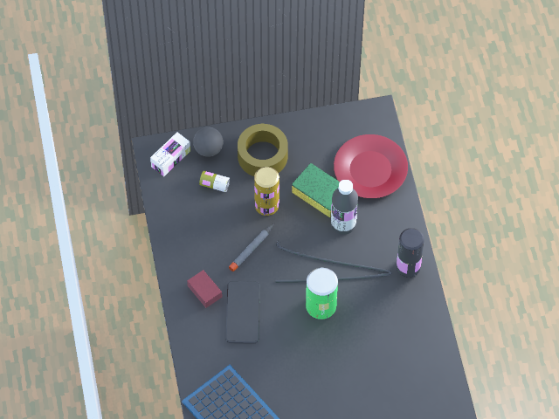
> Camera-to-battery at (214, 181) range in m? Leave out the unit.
4.60
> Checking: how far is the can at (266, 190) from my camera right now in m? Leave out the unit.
4.49
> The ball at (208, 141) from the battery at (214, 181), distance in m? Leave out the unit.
0.09
